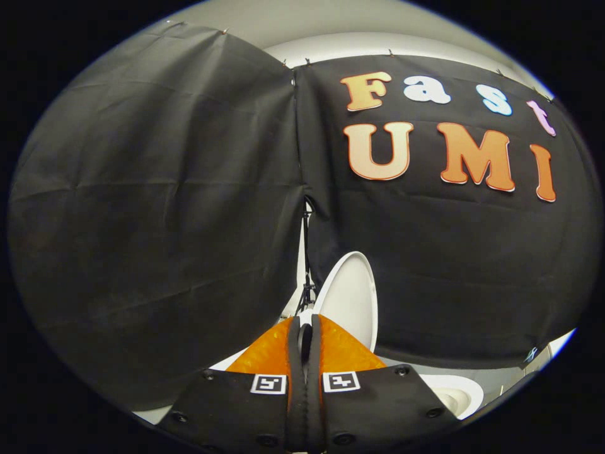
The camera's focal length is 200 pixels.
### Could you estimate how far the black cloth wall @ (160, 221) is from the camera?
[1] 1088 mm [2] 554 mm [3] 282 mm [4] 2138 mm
[2]

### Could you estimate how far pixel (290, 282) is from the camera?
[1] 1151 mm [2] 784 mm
[1]

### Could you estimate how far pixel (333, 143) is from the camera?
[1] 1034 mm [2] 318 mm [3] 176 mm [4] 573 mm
[1]

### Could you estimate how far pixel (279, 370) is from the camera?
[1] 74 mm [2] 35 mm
[1]

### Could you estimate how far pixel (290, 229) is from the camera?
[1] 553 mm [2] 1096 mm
[2]

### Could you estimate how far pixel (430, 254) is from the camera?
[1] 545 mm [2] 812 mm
[2]

